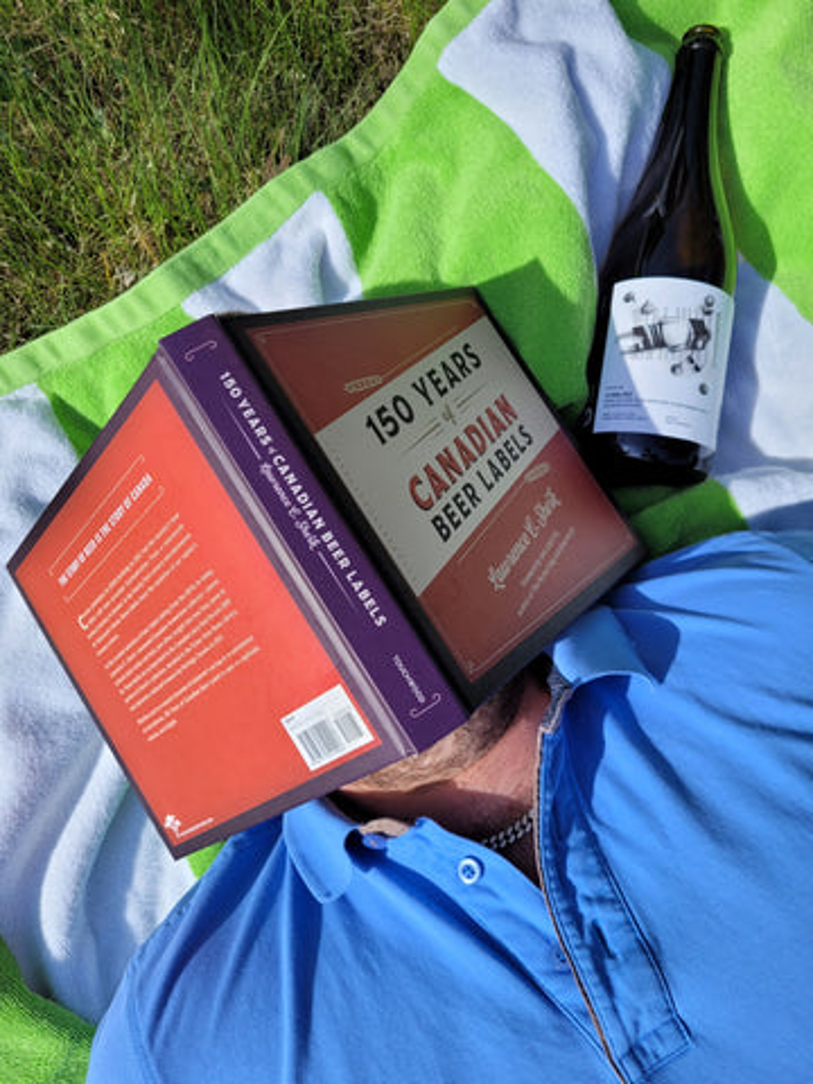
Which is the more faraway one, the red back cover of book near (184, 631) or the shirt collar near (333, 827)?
the shirt collar
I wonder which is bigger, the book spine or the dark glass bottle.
the dark glass bottle
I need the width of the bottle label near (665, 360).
9.2 cm
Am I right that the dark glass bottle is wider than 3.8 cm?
yes
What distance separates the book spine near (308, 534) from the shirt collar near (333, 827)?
23.0 cm
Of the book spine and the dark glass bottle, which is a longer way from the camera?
the dark glass bottle
